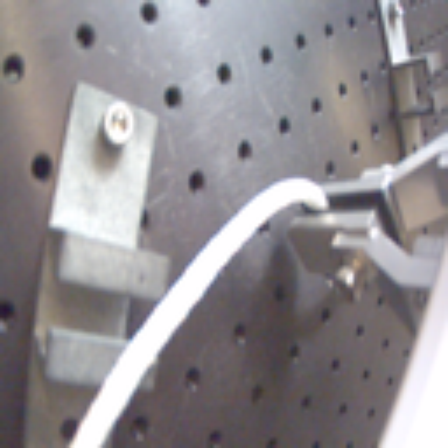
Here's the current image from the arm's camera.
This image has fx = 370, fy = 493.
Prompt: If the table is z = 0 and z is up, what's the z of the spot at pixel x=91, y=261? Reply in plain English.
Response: It's 2.7 cm up.

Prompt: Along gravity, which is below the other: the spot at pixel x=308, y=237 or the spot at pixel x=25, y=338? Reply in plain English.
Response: The spot at pixel x=25, y=338 is lower.

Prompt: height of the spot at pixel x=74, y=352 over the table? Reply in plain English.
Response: Its height is 2.7 cm.

